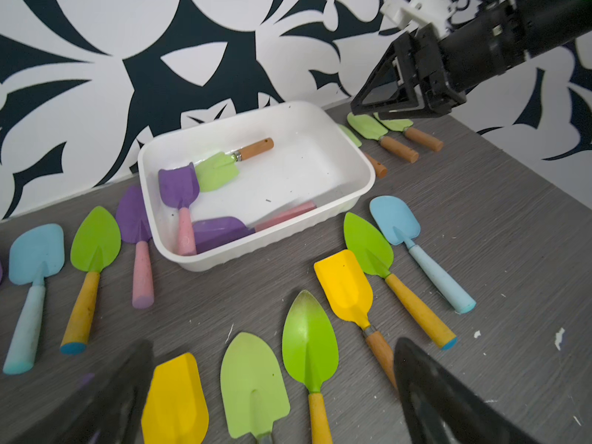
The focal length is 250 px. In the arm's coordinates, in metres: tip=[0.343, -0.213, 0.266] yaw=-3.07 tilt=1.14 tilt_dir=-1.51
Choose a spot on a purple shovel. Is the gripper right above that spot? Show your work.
Purple shovel: at (131, 216)
Going straight down, the gripper lands at: (264, 401)
Error right in the picture ~ -0.227 m
Error up in the picture ~ 0.241 m
Picture right, in the arm's axes = (cos(yaw), sin(yaw)) = (cos(-3.07), sin(-3.07)) = (-0.997, -0.072)
Picture up, in the arm's axes = (-sin(yaw), cos(yaw)) = (0.072, -0.997)
Move = error right * picture right + error up * picture up = -0.227 * (-0.997, -0.072) + 0.241 * (0.072, -0.997) = (0.244, -0.224) m
New position = tip + move = (0.343, -0.213) + (0.244, -0.224) = (0.587, -0.437) m
Distance to move = sqrt(0.244**2 + (-0.224)**2) = 0.331 m
Lined up (within 0.02 m)? 0.331 >= 0.02, so no
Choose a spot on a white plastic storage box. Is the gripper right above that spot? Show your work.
White plastic storage box: at (316, 167)
Going straight down, the gripper lands at: (264, 401)
Error right in the picture ~ 0.103 m
Error up in the picture ~ 0.360 m
Picture right, in the arm's axes = (cos(yaw), sin(yaw)) = (cos(-3.07), sin(-3.07)) = (-0.997, -0.072)
Picture up, in the arm's axes = (-sin(yaw), cos(yaw)) = (0.072, -0.997)
Move = error right * picture right + error up * picture up = 0.103 * (-0.997, -0.072) + 0.360 * (0.072, -0.997) = (-0.077, -0.366) m
New position = tip + move = (0.343, -0.213) + (-0.077, -0.366) = (0.266, -0.579) m
Distance to move = sqrt((-0.077)**2 + (-0.366)**2) = 0.374 m
Lined up (within 0.02 m)? 0.374 >= 0.02, so no
